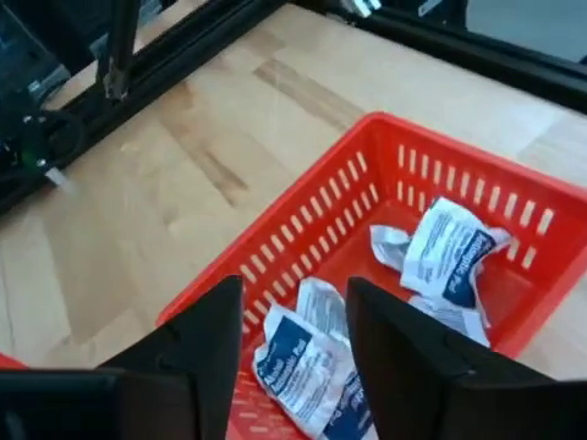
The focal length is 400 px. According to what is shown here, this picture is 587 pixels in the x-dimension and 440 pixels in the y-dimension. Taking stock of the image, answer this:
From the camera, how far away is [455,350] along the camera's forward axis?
6.8 centimetres

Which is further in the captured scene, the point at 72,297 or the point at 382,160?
the point at 72,297

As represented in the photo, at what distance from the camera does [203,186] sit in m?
0.299

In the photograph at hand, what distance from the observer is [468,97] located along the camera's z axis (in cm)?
27.2

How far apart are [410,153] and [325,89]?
0.139 meters

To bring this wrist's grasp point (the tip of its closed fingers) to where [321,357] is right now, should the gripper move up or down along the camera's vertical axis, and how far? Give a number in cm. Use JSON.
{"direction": "down", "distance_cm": 4.4}

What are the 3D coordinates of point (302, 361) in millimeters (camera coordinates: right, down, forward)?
(4, 67, 188)

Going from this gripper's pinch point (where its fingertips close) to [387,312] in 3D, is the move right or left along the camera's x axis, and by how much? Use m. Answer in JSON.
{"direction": "right", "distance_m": 0.018}

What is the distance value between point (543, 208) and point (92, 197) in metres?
0.324

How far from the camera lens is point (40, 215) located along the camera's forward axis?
343mm

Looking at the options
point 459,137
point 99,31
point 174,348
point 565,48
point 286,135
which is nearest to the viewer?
point 174,348

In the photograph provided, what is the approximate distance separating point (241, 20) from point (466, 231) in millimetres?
328

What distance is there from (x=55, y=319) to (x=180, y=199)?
0.408 ft

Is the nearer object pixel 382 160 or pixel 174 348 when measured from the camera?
pixel 174 348

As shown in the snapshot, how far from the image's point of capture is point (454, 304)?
18.2 cm

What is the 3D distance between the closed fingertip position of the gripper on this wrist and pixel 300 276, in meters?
0.110

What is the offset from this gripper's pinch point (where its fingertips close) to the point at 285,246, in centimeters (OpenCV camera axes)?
(-0.5, -0.7, 9.3)

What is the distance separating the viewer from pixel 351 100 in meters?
0.302

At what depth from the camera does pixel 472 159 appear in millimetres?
177

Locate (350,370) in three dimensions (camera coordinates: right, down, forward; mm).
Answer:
(25, 68, 180)

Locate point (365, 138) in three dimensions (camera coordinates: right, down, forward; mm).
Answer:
(36, -42, 207)

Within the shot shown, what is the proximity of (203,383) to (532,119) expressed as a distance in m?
0.258

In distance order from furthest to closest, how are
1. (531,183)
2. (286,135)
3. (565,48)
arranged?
(565,48) → (286,135) → (531,183)

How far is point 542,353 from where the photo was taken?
0.179 m

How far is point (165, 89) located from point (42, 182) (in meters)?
0.152

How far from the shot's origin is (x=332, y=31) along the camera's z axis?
362mm

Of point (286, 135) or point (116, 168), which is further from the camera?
point (116, 168)
